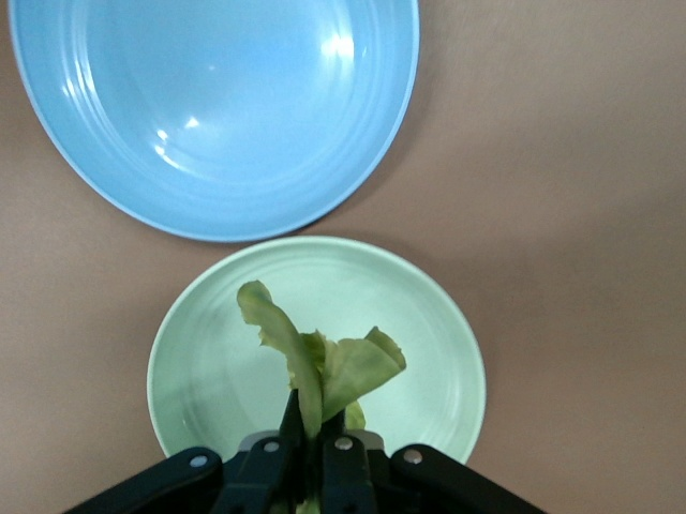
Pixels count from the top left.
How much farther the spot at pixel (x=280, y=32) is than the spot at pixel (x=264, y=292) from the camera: 0.063m.
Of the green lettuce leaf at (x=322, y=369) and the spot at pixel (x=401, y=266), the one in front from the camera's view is the green lettuce leaf at (x=322, y=369).
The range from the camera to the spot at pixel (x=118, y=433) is 0.278m.
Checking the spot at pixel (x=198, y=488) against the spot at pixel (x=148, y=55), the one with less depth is the spot at pixel (x=198, y=488).
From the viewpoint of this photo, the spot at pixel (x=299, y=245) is 0.224m away.
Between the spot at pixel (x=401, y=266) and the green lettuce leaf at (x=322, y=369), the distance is 0.093m.
